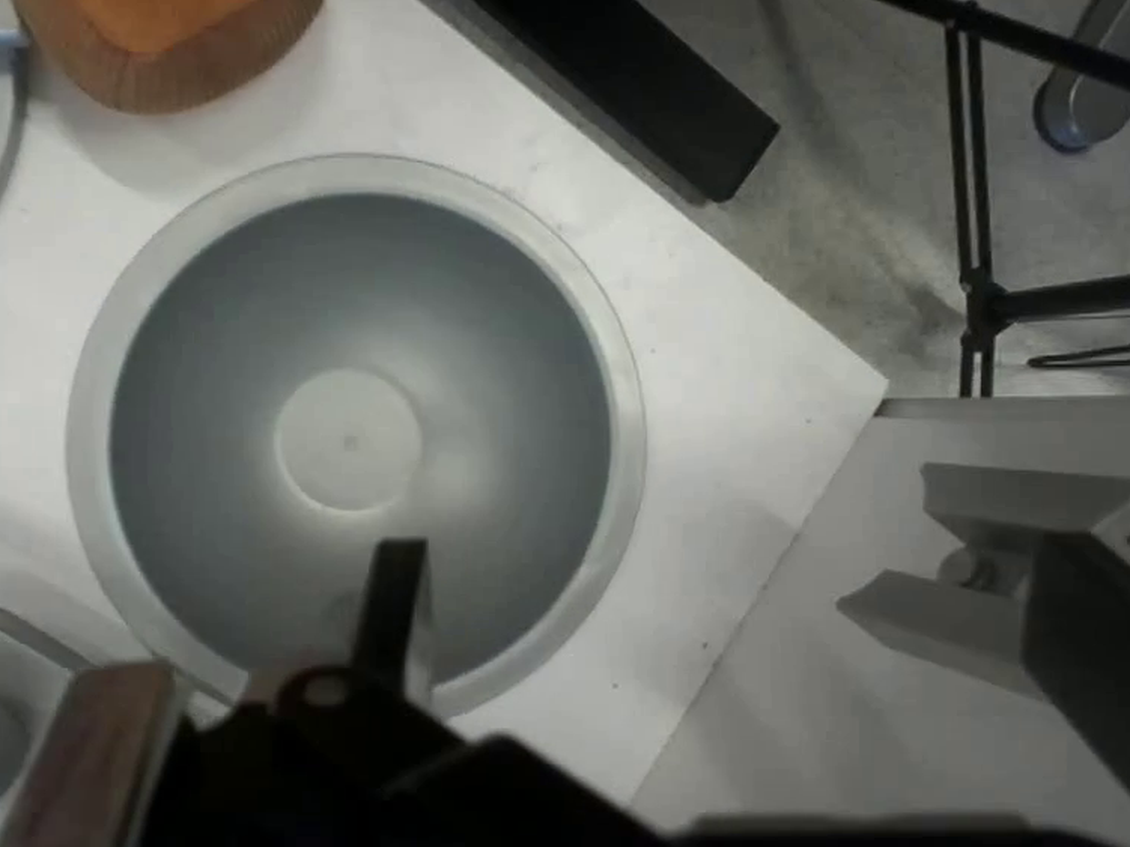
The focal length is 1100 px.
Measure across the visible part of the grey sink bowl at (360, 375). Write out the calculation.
Real size ≈ 16.4 cm
Edge pixels: (71, 412), (643, 451)
Size in pixels = √((643 − 71)² + (451 − 412)²) = 573 px
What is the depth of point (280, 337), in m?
0.339
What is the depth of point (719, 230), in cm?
83.2
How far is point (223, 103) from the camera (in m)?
0.312
